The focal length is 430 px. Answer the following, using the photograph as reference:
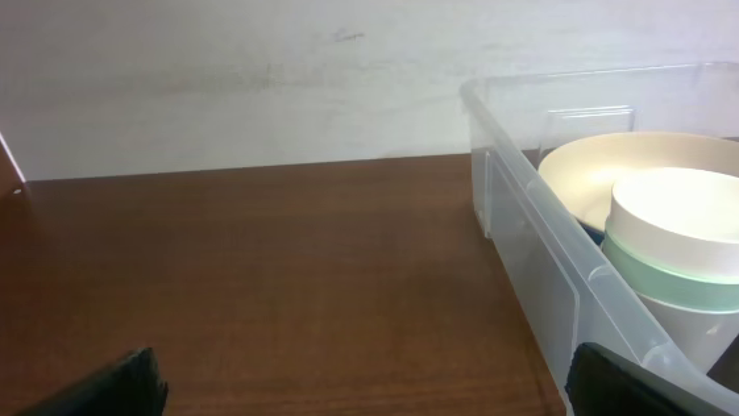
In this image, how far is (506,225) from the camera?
1.212 ft

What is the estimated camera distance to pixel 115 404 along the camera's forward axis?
0.252 ft

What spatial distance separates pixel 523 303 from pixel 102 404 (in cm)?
31.6

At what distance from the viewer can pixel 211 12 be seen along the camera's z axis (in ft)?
1.770

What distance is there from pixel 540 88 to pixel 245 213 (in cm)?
35.8

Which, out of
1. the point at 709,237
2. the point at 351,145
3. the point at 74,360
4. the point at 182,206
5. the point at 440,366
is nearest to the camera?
the point at 709,237

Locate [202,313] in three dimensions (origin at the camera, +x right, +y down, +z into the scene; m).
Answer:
(-0.145, 0.092, 0.368)

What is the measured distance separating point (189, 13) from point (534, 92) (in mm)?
428

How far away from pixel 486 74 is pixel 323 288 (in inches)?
14.46

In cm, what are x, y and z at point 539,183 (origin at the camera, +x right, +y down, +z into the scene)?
(9.7, -1.4, 24.5)

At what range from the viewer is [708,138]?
0.394 metres

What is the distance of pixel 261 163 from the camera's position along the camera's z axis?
640mm

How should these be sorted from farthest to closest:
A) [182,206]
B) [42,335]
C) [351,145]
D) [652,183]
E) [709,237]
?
[351,145]
[182,206]
[42,335]
[652,183]
[709,237]

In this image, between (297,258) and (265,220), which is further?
(265,220)

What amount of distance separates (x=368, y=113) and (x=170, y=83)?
0.272 metres

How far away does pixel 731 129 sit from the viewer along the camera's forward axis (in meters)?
0.426

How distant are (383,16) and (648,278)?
44.3cm

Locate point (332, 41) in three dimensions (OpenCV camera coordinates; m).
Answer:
(-0.047, -0.214, 0.553)

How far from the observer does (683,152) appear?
0.408 m

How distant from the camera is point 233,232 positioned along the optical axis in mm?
483

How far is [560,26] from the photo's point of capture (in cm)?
53.8

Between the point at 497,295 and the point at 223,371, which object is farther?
the point at 497,295

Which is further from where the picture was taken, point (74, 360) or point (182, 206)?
point (182, 206)
